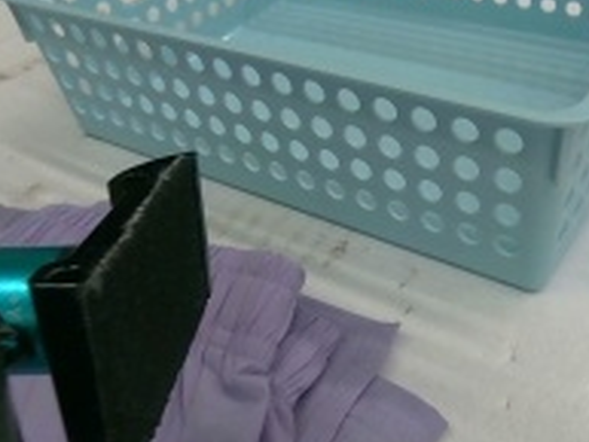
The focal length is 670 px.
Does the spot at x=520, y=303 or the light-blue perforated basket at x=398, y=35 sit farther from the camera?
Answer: the light-blue perforated basket at x=398, y=35
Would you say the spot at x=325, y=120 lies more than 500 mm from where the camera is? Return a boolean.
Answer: false
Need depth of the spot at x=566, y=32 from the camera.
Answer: roughly 36.6 cm
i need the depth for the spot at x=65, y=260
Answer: roughly 8.2 cm
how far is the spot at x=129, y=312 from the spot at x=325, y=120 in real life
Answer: roughly 17.1 cm
